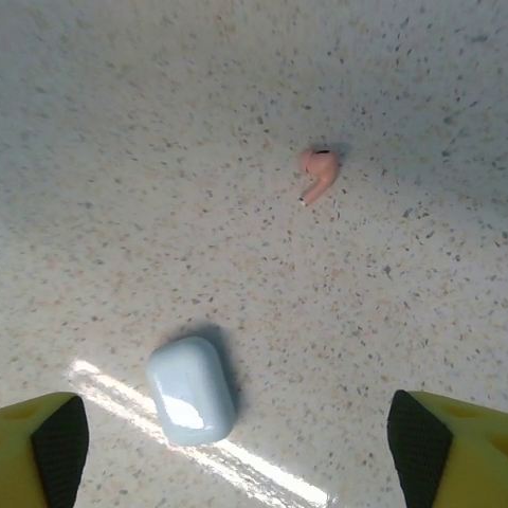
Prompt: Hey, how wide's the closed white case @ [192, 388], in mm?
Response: 43 millimeters

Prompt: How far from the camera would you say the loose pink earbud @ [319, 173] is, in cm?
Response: 22.3 centimeters

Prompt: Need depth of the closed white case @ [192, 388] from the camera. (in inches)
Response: 9.0 inches

